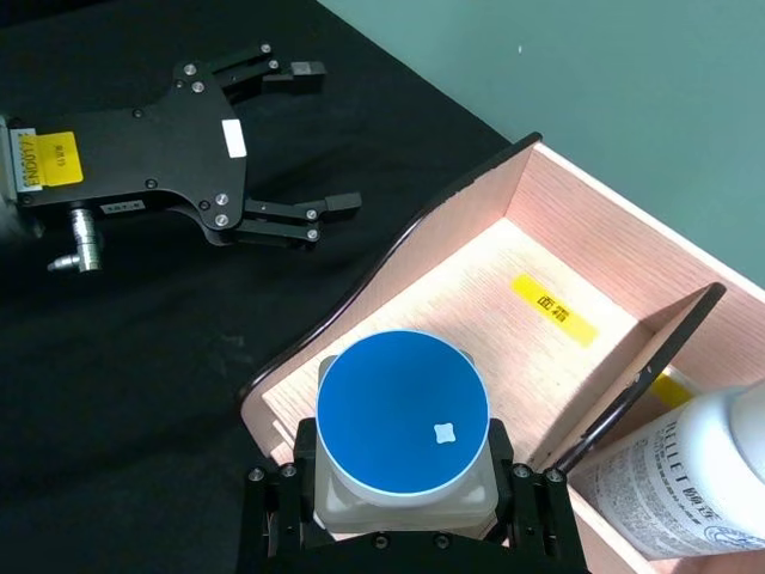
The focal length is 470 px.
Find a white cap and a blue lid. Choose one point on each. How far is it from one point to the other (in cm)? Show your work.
White cap: at (747, 411), depth: about 12.6 cm
Blue lid: at (402, 405), depth: about 12.7 cm
Offset in the image plane: about 9.3 cm
Depth offset = 12.7 - 12.6 = 0.1 cm
Distance = sqrt(offset in the image plane^2 + depth offset^2) = sqrt(9.3^2 + 0.1^2) = 9.3 cm
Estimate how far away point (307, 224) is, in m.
0.231
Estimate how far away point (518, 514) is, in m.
0.124
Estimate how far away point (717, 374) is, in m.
0.230
